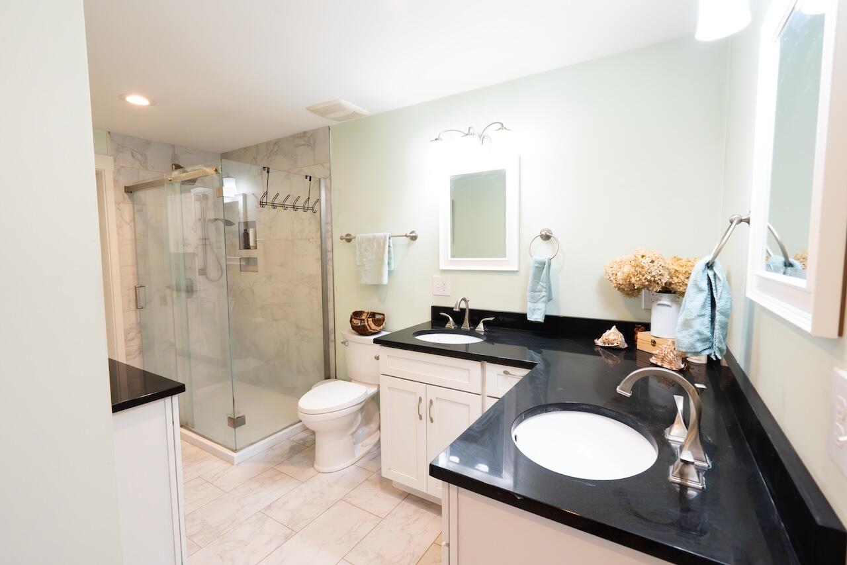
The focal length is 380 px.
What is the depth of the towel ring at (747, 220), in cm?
108.2
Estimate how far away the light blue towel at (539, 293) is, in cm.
213.2
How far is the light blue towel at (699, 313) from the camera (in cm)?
111.8
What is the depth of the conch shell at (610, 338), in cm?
191.2
